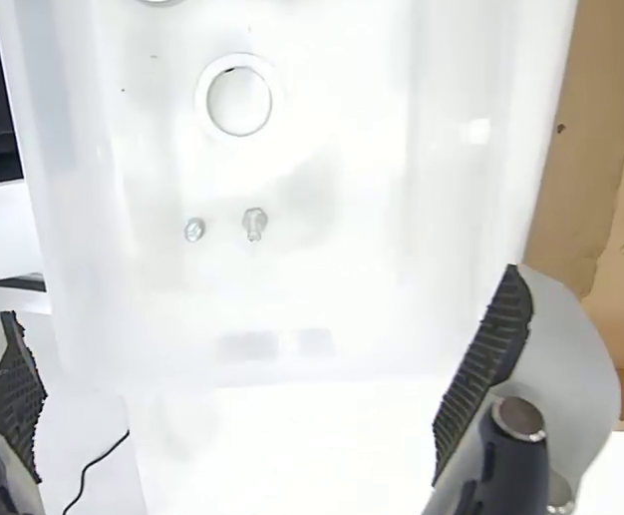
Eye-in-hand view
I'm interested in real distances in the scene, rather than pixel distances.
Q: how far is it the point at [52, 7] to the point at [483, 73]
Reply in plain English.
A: Roughly 23.9 centimetres.
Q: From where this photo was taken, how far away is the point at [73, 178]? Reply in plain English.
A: Looks like 27.3 centimetres.
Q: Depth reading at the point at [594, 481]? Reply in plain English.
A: Roughly 38.5 centimetres.
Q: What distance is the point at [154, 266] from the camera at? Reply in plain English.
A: It's roughly 29.5 centimetres from the lens.
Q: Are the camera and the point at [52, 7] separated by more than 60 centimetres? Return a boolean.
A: False
